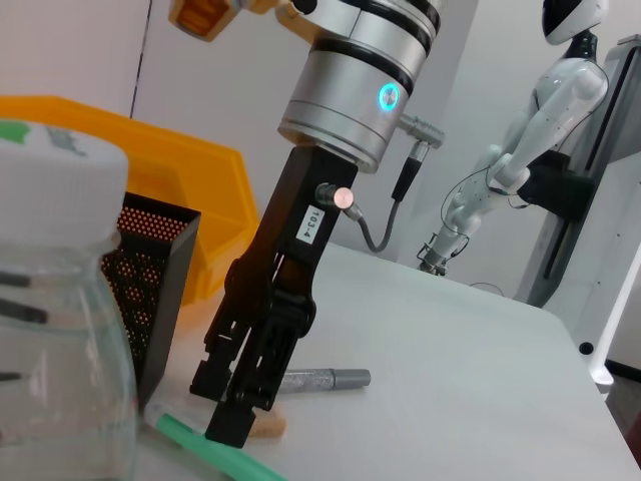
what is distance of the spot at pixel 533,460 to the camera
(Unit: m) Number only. 0.410
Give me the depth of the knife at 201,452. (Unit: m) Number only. 0.313
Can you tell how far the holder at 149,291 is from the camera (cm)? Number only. 30.5
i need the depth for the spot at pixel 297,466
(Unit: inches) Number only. 13.2
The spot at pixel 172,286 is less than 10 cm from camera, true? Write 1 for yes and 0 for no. 0
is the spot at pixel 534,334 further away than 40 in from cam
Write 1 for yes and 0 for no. 0
